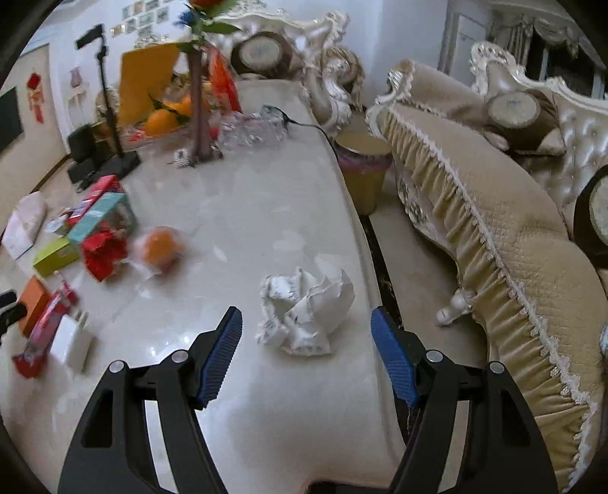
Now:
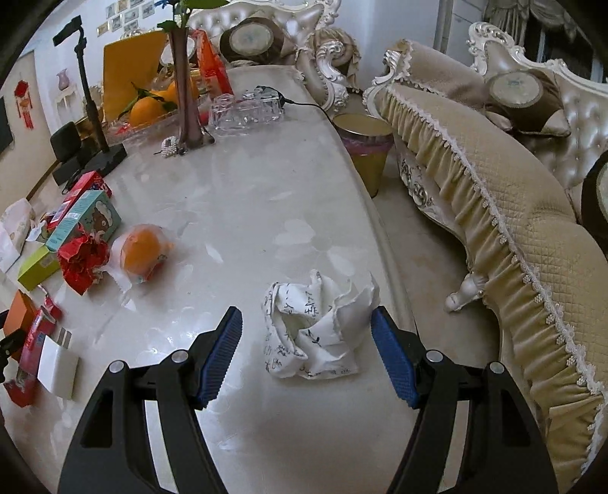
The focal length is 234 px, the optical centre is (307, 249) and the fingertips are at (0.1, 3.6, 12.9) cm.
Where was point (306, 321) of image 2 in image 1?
[289, 305]
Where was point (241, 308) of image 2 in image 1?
[241, 306]
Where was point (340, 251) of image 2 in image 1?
[328, 258]
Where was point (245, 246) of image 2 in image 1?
[248, 249]
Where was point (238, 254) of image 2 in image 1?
[241, 255]
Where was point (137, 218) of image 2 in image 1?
[152, 220]
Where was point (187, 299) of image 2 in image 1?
[197, 290]
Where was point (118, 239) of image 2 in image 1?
[138, 237]
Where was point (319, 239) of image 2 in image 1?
[309, 247]
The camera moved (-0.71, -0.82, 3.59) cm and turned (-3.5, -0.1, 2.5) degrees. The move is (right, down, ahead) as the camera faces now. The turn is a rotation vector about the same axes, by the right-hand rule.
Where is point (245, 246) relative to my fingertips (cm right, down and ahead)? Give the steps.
Match in image 1: (248, 249)
Lens distortion: small
Corrected for the turn = (248, 249) rotated by (3.5, 0.1, -2.5) degrees = (248, 237)
Disparity in y = 237 - 246 = -9 px, too small to triangulate
Depth: about 18.4 cm
Right of the camera = (x - centre x) * depth / focal length = (245 - 307) * 18.4 / 234 = -4.9 cm
Down from the camera = (y - centre y) * depth / focal length = (246 - 249) * 18.4 / 234 = -0.2 cm
From the fingertips = (right, down, depth) - fingertips = (-4.9, -0.2, 18.4) - (0.1, 3.6, 12.9) = (-5.0, -3.8, 5.5) cm
Between the fingers? no
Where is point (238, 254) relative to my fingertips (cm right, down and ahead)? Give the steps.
Match in image 1: (241, 255)
Lens distortion: small
Corrected for the turn = (241, 255) rotated by (3.5, 0.1, -2.5) degrees = (241, 244)
Disparity in y = 244 - 254 = -10 px
Pixels from centre = 244 - 249 = -5 px
Depth = (focal length * move down - pixels from centre * move ahead) / disparity = (234 * (-0.82) - (-5) * 3.59) / (-10) = (-191.88 - (-17.95)) / (-10) = -173.93 / (-10) = 17.4 cm
Right of the camera: about -5.3 cm
Down from the camera: about 0.3 cm
From the fingertips = (right, down, depth) - fingertips = (-5.3, 0.3, 17.4) - (0.1, 3.6, 12.9) = (-5.4, -3.3, 4.5) cm
Between the fingers? no
